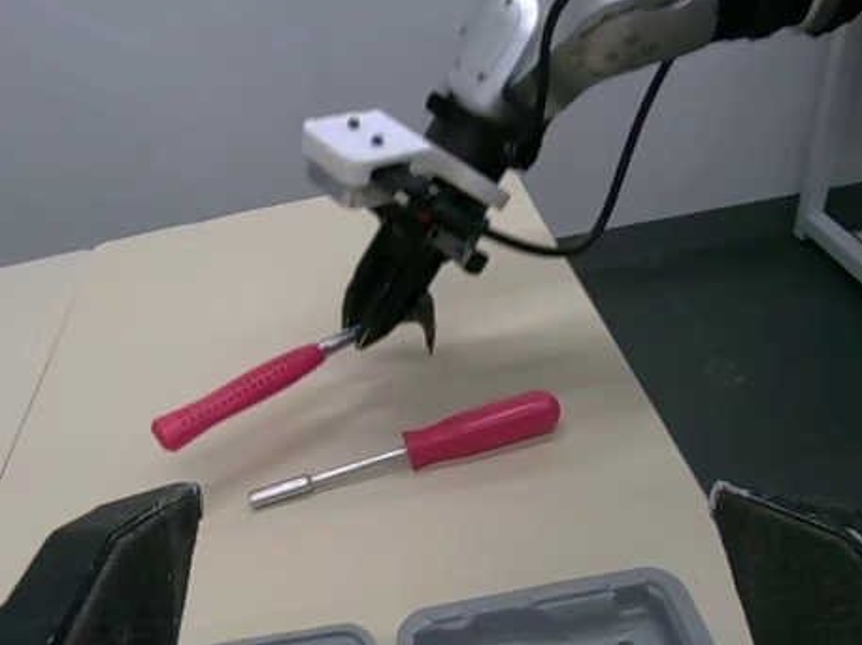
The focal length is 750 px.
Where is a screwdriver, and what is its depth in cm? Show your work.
Location: (515, 419)
Opposite edges: (250, 497), (559, 406)
Apparent size = √((559 - 250)² + (497 - 406)²) = 322 px
Physical size ≈ 17.2 cm
Distance from the camera = focal length · physical size / apparent size = 750 · 17.2 / 322 = 40.1 cm
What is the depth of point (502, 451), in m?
0.40
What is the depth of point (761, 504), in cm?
9.1
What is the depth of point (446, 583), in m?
0.34
